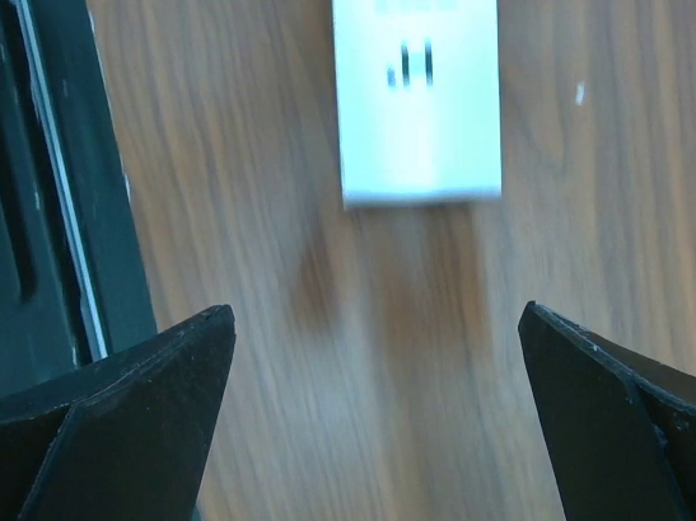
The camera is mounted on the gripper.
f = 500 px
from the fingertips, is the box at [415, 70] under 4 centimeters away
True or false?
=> false
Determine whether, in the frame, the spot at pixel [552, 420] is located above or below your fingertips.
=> below
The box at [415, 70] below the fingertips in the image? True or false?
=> false
